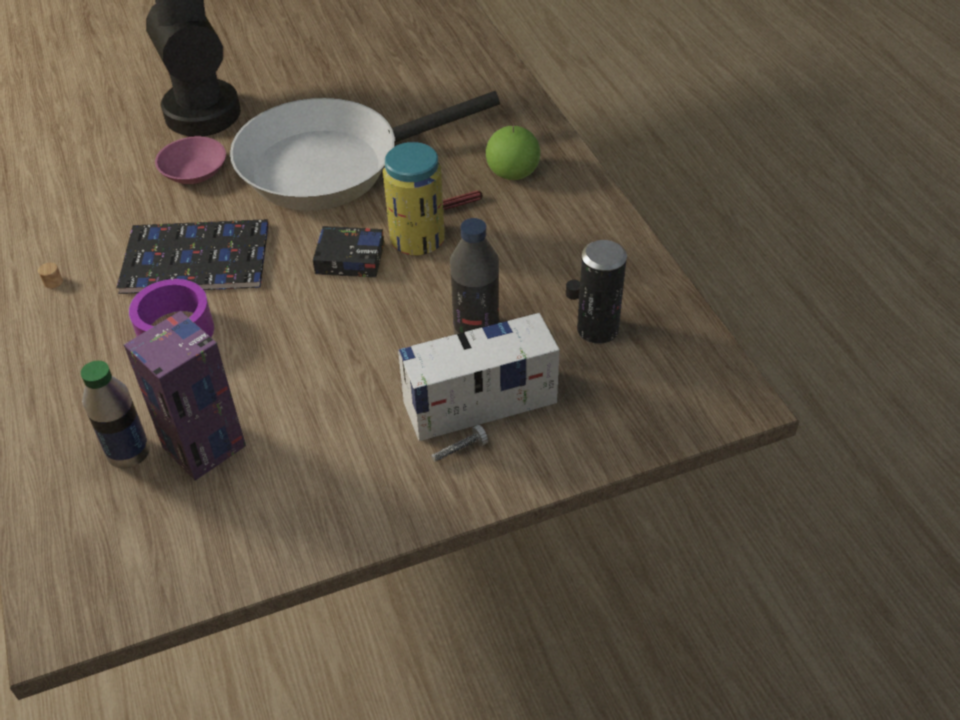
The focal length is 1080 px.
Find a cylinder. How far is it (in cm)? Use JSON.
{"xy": [50, 275], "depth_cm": 143.6}
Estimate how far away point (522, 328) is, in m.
1.254
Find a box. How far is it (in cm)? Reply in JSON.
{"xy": [479, 376], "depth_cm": 121.7}
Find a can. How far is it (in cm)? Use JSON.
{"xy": [601, 291], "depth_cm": 129.3}
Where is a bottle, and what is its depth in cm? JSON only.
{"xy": [113, 416], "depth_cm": 118.1}
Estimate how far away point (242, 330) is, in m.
1.393
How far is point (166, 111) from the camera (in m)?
1.670
